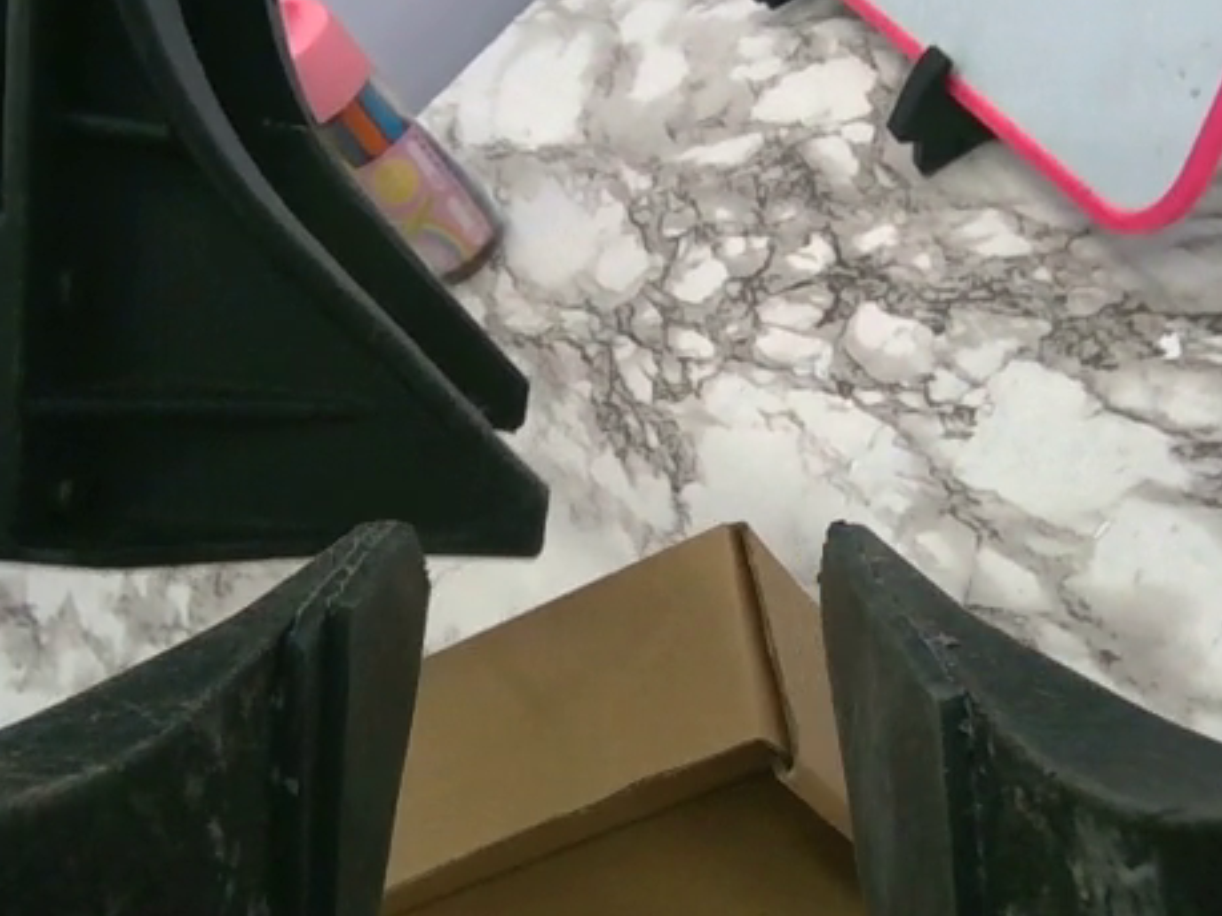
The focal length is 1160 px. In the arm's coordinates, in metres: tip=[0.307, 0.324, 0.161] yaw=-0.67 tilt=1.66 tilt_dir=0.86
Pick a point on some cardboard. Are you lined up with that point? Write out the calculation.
Cardboard: at (616, 874)
Where the gripper would land if it went straight down: (792, 735)
Gap right in the image ≈ -0.088 m
Gap up in the image ≈ 0.031 m (as if seen from straight overhead; perspective puts the point's pixel below the landing spot)
Image right, in the arm's axes = (cos(yaw), sin(yaw)) = (cos(-0.67), sin(-0.67)) = (0.784, -0.621)
Image up, in the arm's axes = (-sin(yaw), cos(yaw)) = (0.621, 0.784)
Move = gap right × image right + gap up × image up = -0.088 × (0.784, -0.621) + 0.031 × (0.621, 0.784) = (-0.050, 0.079) m
New position = tip + move = (0.307, 0.324) + (-0.050, 0.079) = (0.257, 0.403) m
Distance to move = √((-0.050)² + 0.079²) = 0.093 m
Lined up (within 0.02 m)? 0.093 ≥ 0.02, so no
